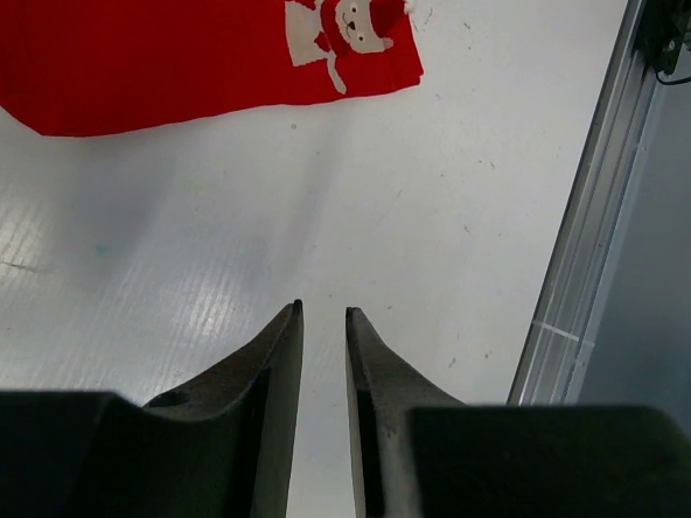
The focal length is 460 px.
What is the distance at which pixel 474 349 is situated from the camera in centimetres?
38.5

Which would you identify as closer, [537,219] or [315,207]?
[315,207]

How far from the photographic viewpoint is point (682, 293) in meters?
0.574

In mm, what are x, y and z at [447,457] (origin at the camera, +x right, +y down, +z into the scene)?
(7, 14, 31)

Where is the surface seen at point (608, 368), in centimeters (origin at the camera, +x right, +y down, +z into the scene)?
(28.7, 11.9, 49.5)

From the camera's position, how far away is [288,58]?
264 mm

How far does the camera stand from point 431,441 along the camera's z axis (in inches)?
1.25

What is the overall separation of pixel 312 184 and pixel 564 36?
294mm

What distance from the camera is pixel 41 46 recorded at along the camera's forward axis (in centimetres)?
20.1

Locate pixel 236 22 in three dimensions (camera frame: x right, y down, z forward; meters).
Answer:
(-0.059, -0.128, 0.245)

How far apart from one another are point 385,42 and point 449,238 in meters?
0.150

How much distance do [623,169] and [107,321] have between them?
19.68 inches

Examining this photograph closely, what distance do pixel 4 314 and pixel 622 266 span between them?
53.9 centimetres

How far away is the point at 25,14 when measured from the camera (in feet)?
0.647

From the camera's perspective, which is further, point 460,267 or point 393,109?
point 460,267

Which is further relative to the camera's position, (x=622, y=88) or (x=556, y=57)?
(x=622, y=88)

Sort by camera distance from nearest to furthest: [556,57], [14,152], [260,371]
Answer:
1. [260,371]
2. [14,152]
3. [556,57]

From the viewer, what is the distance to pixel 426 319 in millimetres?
353

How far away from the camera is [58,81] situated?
20.5 centimetres

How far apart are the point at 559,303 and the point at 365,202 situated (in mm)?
246

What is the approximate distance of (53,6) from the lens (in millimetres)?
202

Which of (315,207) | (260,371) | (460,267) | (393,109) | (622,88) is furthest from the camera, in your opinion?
(622,88)

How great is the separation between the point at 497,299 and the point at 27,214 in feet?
1.116
